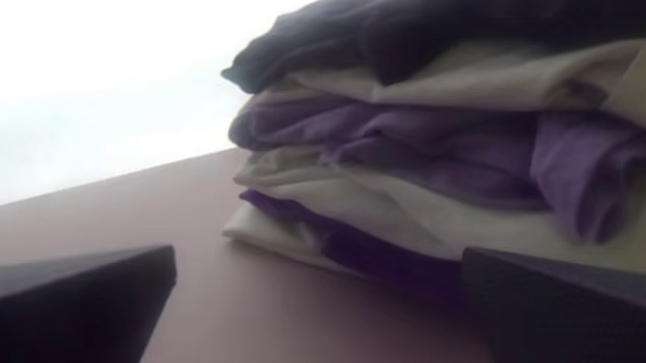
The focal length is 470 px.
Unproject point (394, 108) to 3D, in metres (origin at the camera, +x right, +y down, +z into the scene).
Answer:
(0.036, -0.037, 0.231)

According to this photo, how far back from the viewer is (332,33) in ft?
0.862

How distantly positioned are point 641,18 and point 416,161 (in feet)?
0.404

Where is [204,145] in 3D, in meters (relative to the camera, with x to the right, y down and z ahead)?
(-0.181, -0.054, 0.693)

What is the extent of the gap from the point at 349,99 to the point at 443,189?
7.9cm

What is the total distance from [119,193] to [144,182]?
0.112 ft

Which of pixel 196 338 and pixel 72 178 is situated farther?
pixel 72 178

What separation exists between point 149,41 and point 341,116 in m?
0.486

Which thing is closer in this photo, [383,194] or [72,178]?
[383,194]

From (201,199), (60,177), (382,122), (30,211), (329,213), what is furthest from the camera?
(60,177)

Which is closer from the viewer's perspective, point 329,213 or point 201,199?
point 329,213

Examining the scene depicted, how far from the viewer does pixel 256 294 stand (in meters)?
0.311

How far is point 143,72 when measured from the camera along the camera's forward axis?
638mm

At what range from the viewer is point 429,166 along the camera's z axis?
0.214 meters

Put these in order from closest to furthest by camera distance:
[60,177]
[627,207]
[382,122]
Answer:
[627,207], [382,122], [60,177]

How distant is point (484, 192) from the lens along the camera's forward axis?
0.633 feet

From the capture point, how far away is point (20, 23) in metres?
0.579

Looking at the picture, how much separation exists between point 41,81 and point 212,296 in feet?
1.735

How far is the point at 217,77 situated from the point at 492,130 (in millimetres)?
528

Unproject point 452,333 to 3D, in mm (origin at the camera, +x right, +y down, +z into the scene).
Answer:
(72, 86, 243)

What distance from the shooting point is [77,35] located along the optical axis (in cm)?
60.2

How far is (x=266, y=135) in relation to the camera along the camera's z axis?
294 millimetres

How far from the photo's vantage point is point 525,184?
0.604 feet
